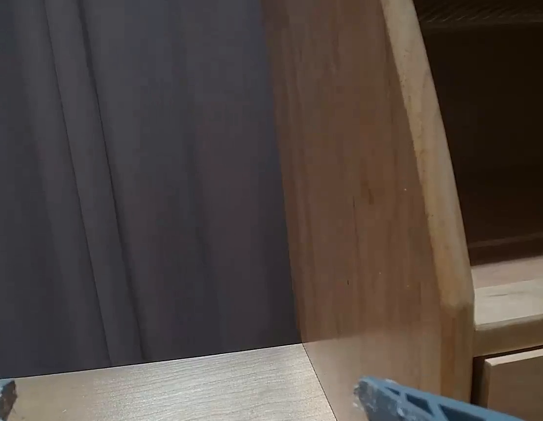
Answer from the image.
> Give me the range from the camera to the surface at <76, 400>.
0.454m
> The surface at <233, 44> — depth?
1.031m
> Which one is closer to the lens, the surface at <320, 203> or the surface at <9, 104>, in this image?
The surface at <320, 203>
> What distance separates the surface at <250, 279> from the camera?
1.093m
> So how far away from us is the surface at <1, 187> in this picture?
0.989m
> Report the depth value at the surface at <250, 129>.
1.054m
